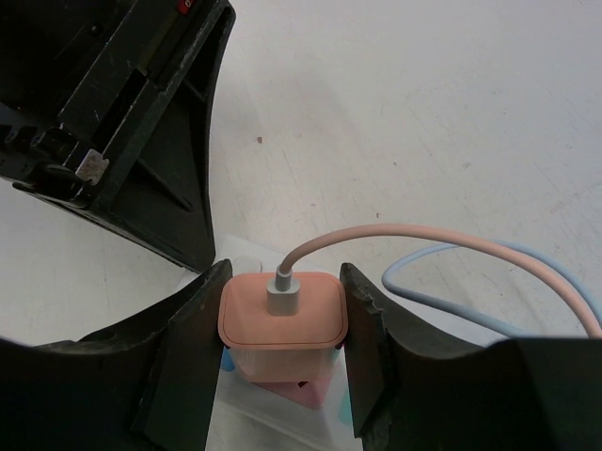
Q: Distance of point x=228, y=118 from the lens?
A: Estimated at 29.1 centimetres.
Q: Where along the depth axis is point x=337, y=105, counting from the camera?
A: Roughly 29.9 centimetres from the viewpoint.
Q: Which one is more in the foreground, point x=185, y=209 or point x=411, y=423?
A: Point x=411, y=423, I think.
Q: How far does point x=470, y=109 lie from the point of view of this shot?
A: Roughly 29.8 centimetres from the viewpoint.
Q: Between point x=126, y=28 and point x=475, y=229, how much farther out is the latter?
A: The gap is 12.8 centimetres.
